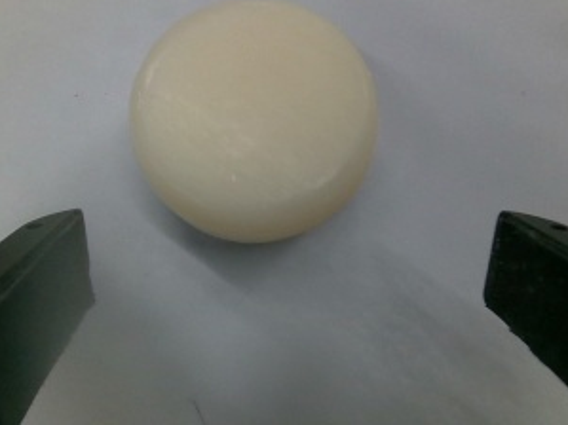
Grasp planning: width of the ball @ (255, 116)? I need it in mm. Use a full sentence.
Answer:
The real-world width of the ball @ (255, 116) is close to 63 mm.
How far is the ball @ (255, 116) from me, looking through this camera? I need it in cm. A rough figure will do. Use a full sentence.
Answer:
From where the picture was taken, the ball @ (255, 116) is about 10 cm away.
